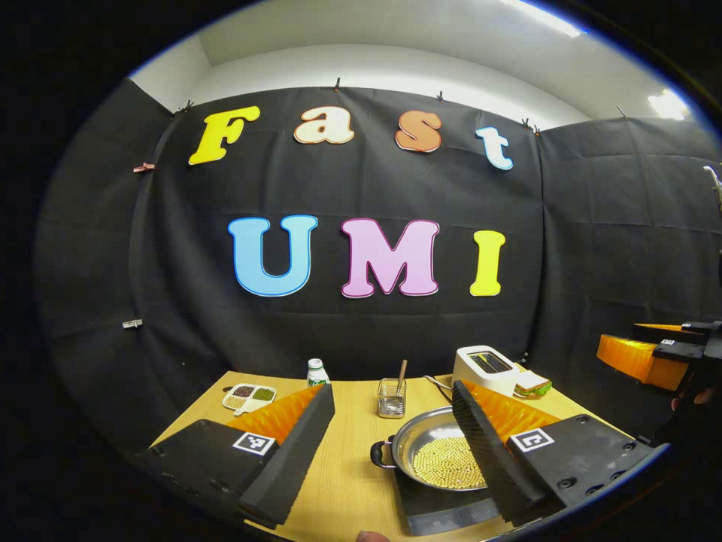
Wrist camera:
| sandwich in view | 1 |
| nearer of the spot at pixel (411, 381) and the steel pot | steel pot |
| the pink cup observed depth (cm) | Not in the image |
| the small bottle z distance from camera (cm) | 57 |
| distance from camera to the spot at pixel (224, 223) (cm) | 82 |
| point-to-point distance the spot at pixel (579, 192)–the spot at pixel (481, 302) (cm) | 82 |
